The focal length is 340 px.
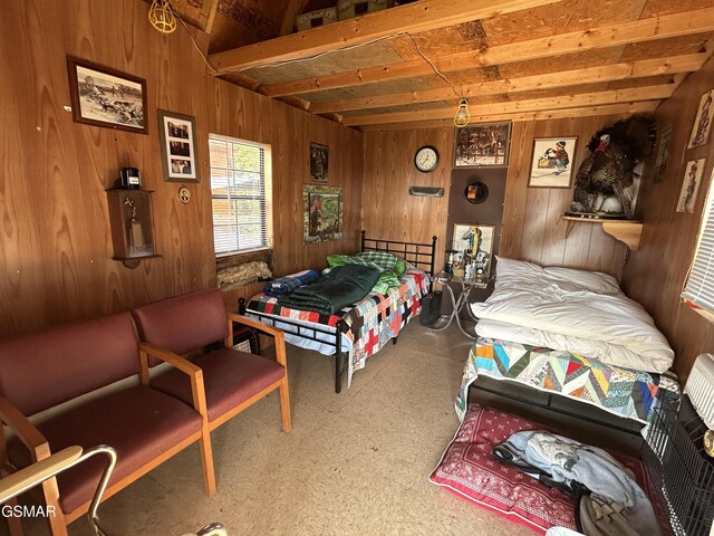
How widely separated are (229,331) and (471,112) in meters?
3.18

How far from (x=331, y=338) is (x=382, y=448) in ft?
2.69

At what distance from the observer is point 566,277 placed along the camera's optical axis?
3.15m

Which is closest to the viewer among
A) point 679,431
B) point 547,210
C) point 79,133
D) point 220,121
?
point 679,431

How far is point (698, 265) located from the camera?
5.77ft

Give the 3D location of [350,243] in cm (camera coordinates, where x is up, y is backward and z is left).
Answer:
(33, -472, 9)

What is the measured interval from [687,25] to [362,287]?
8.07 feet

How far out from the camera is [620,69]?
233 cm

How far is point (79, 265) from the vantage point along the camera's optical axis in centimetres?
193

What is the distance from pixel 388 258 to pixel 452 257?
79 centimetres

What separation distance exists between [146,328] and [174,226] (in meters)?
0.84

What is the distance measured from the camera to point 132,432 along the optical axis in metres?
1.43

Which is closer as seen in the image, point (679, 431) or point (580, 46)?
point (679, 431)

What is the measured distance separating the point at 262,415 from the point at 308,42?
8.02 feet

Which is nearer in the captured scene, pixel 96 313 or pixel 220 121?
pixel 96 313

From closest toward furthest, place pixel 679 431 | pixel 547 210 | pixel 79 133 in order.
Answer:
pixel 679 431
pixel 79 133
pixel 547 210

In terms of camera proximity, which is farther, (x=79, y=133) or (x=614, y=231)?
(x=614, y=231)

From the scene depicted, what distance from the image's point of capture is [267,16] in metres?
2.71

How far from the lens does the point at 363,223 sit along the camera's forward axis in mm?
4883

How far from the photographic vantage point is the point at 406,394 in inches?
104

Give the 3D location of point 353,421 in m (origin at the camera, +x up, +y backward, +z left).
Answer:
(-1.05, -2.31, 0.03)

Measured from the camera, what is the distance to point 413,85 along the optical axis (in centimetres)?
293

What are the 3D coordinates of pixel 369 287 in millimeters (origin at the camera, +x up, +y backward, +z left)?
(-174, -3020, -114)
